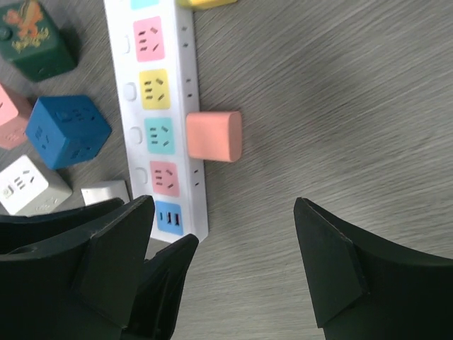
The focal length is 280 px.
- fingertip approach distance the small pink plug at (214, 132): 3.5 in
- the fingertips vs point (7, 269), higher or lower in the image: higher
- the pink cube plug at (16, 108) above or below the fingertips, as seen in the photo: above
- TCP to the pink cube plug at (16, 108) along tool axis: 7.8 in
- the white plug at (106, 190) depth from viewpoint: 12.7 in
